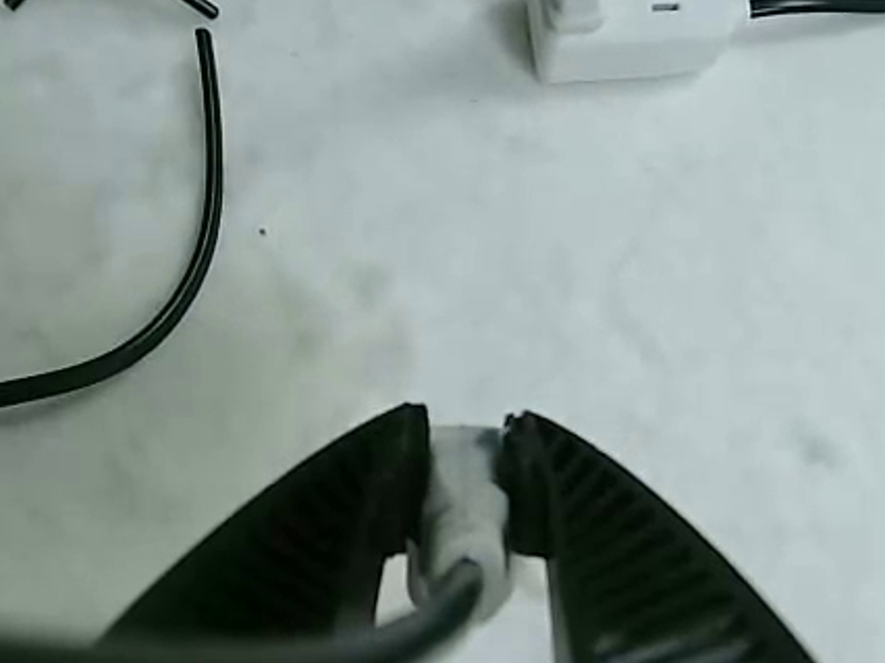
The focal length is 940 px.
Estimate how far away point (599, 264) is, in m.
0.232
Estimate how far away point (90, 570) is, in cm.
19.8
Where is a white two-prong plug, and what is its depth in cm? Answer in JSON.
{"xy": [460, 516], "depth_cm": 12.0}
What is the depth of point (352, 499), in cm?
11.2
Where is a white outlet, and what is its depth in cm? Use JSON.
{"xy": [645, 17], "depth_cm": 23.0}
